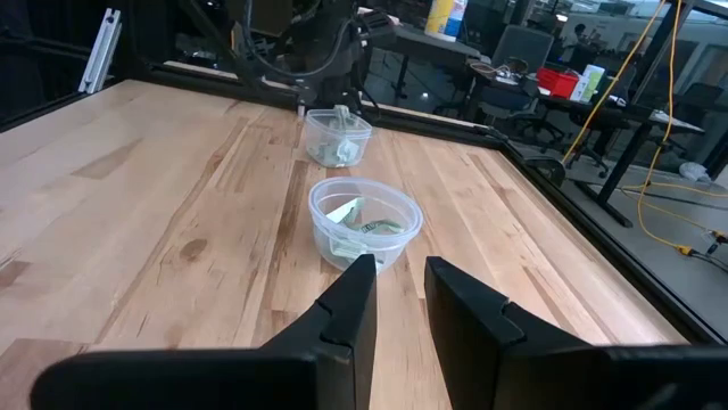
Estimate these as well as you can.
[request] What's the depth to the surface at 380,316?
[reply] 0.302 m
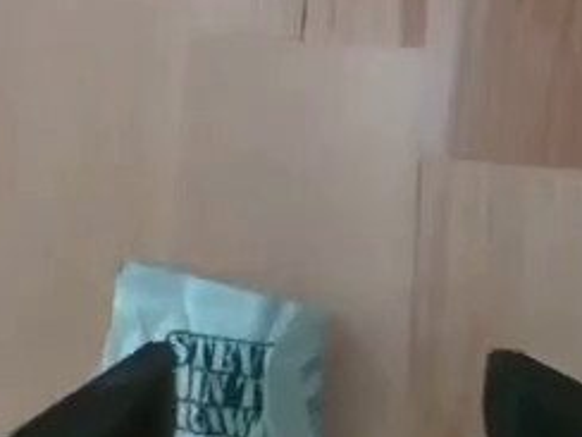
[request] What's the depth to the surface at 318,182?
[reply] 0.152 m
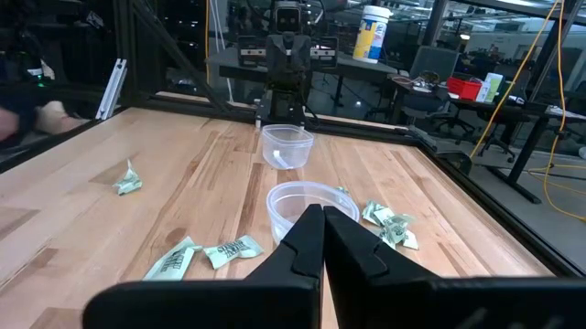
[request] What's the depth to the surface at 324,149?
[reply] 0.663 m
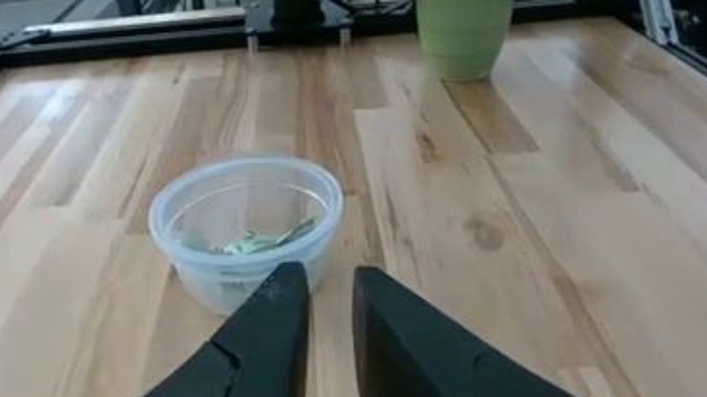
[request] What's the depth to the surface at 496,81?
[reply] 0.607 m
